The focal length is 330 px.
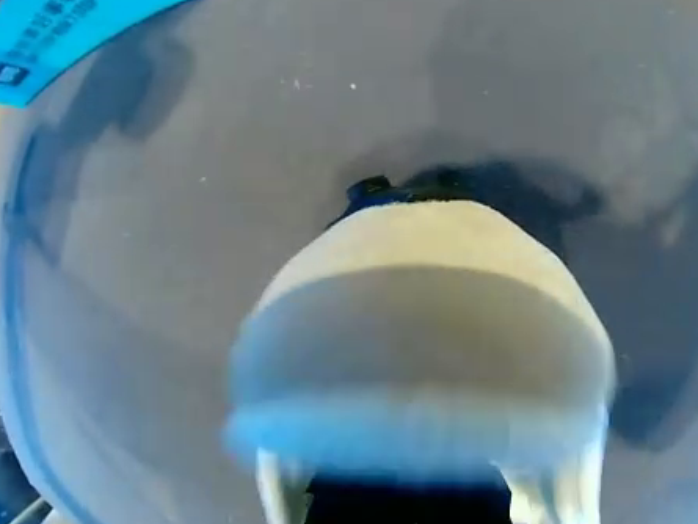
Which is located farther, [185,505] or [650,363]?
[185,505]

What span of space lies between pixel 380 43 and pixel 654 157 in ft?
0.485

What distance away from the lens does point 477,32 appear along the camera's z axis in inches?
4.90

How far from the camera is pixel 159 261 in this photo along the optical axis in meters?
0.166

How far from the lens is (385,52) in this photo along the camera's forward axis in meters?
0.135

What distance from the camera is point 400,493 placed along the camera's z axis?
61 millimetres

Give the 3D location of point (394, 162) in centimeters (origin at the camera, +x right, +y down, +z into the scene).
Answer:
(1.8, -4.3, 13.6)

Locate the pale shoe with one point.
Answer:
(427, 319)

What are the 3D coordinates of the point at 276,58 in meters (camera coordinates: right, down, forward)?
(-0.042, -0.106, 0.146)

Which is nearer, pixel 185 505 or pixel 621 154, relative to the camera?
pixel 621 154

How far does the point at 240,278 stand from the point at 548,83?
0.173 metres

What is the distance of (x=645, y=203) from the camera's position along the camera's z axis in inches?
4.35

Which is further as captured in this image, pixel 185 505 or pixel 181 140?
pixel 185 505

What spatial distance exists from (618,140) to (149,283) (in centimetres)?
25.9

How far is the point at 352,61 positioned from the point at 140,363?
20.8 centimetres

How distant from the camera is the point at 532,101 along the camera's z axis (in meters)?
0.121

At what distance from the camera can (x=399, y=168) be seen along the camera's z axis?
0.136m

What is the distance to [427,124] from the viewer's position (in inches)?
5.22
